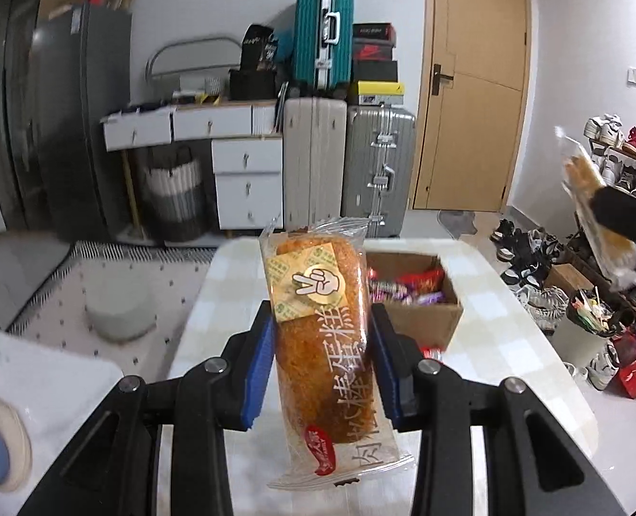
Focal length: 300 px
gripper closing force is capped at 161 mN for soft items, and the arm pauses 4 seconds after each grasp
Input: Could you tell me how far apart the grey cushion seen at (117,311) and the checked table seen at (488,330) really are? A rough figure will do.
Output: Close to 1.04 m.
Input: What depth would a depth sensor at the camera report for point (302,52)? A rough figure will do.
Output: 1.11 m from the camera.
Input: Length of the straight line joining point (424,399) and the wrapped brown cake roll seen at (318,340)? A rough figure will do.
Output: 0.05 m or so.
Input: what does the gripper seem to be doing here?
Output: picking up or moving packaged snacks
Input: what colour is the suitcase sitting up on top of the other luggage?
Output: it's teal green.
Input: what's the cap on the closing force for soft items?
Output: the closing force is capped at 161 mN.
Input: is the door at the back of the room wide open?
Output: no, it's shut
Input: How far back from the lens is the grey cushion seen at (117,311)? A rough figure will do.
Output: It's 0.80 m away.
